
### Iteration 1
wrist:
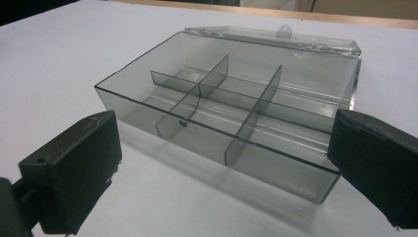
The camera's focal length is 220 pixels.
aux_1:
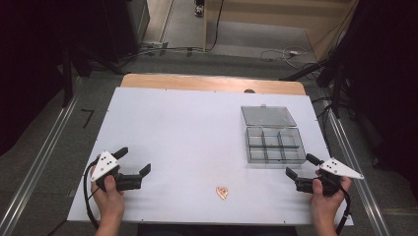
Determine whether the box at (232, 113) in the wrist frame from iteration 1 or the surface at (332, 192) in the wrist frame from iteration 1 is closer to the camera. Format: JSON {"answer": "surface at (332, 192) in the wrist frame from iteration 1"}

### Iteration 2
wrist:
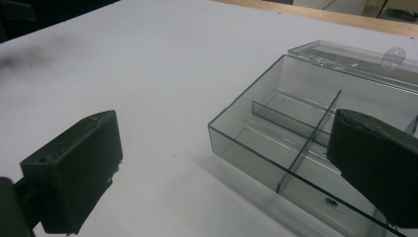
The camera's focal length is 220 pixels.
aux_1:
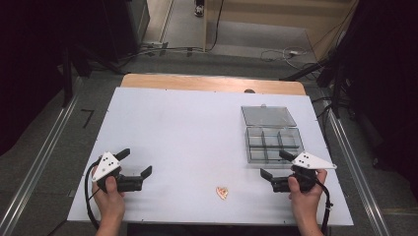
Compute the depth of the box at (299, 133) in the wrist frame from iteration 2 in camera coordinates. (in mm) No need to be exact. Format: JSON {"answer_mm": 191}
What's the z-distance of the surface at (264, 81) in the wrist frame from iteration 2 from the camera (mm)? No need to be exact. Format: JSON {"answer_mm": 205}
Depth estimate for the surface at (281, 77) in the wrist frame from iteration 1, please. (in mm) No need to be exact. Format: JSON {"answer_mm": 223}
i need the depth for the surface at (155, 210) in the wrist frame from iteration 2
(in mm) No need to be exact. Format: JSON {"answer_mm": 165}
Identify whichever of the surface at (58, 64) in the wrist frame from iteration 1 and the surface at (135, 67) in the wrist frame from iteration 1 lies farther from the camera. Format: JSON {"answer": "surface at (58, 64) in the wrist frame from iteration 1"}
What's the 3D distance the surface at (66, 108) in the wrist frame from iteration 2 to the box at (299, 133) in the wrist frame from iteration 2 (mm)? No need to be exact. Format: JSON {"answer_mm": 269}
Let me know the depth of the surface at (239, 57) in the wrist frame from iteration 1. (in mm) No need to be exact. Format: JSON {"answer_mm": 234}
